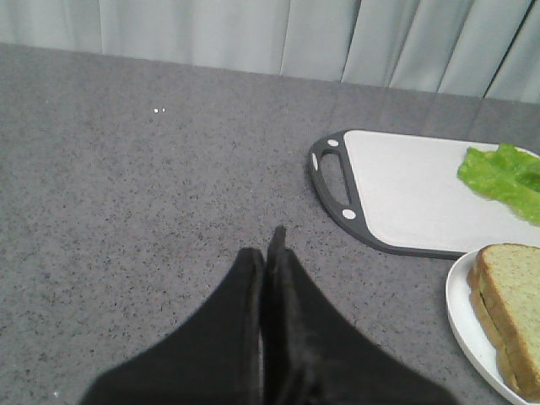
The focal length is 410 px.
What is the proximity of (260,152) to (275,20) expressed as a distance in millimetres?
269

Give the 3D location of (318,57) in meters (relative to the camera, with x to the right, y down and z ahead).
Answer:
(0.084, -0.222, 0.732)

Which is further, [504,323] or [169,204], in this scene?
[169,204]

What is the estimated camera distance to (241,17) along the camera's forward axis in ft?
2.243

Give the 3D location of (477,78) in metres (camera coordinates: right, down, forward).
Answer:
(0.379, -0.194, 0.767)

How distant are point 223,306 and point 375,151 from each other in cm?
51.6

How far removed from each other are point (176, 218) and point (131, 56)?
418 millimetres

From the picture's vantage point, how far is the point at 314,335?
0.245 feet

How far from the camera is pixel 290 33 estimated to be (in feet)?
2.304

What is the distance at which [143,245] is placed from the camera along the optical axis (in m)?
0.400

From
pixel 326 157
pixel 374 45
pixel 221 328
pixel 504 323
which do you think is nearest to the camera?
pixel 221 328

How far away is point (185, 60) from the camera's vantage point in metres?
0.733

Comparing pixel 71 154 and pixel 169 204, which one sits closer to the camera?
pixel 169 204

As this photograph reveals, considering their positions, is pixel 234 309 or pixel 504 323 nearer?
pixel 234 309

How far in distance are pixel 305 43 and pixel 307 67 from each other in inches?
1.80

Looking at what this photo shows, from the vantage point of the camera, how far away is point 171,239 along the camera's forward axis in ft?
1.348

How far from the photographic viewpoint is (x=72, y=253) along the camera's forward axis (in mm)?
383

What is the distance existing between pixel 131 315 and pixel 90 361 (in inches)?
1.73

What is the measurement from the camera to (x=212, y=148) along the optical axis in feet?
1.775

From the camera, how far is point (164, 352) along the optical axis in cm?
6.7

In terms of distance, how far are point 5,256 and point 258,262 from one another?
1.145 feet

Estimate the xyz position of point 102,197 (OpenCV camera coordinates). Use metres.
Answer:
(-0.180, 0.015, 0.445)

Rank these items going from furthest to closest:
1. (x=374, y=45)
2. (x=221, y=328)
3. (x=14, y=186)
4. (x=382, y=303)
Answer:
1. (x=374, y=45)
2. (x=14, y=186)
3. (x=382, y=303)
4. (x=221, y=328)
